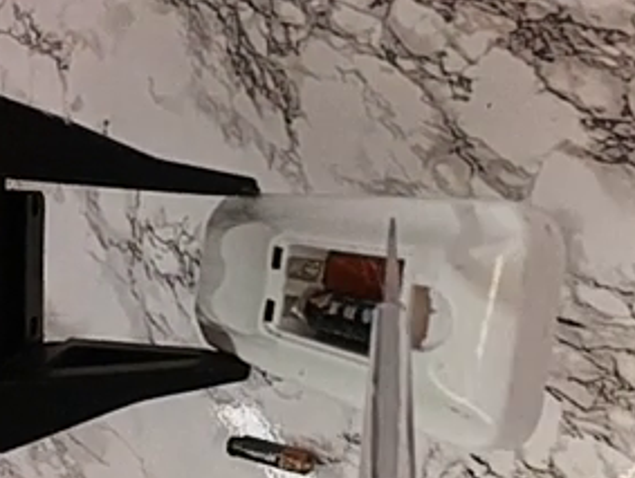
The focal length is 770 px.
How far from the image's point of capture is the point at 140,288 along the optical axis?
1.358 ft

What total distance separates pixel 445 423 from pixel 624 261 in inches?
7.20

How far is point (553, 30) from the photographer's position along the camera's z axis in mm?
325

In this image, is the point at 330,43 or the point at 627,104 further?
the point at 330,43

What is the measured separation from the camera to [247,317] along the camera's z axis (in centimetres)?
20.4

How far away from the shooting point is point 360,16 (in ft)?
1.235

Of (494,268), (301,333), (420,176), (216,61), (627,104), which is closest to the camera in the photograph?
(494,268)

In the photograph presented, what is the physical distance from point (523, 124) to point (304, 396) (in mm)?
157

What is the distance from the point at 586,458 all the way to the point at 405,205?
0.591 ft

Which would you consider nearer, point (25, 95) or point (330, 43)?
point (330, 43)

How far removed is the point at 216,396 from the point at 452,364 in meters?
0.255

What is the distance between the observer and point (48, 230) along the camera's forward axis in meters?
0.460

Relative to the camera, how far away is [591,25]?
0.317 m

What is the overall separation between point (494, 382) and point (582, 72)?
8.72 inches

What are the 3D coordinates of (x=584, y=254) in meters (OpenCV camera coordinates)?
(0.108, 0.007, 0.302)

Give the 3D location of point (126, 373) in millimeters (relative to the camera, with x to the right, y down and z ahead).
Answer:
(-53, 37, 208)

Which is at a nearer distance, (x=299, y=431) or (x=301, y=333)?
(x=301, y=333)

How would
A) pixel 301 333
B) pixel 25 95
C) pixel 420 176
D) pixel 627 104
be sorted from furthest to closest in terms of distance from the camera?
pixel 25 95
pixel 420 176
pixel 627 104
pixel 301 333

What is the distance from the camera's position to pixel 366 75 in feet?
1.209

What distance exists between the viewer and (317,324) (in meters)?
0.183

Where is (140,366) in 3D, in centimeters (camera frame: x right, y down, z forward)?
(-5.0, 3.6, 21.4)

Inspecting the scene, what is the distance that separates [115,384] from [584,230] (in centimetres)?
19.6

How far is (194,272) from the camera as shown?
1.299 ft
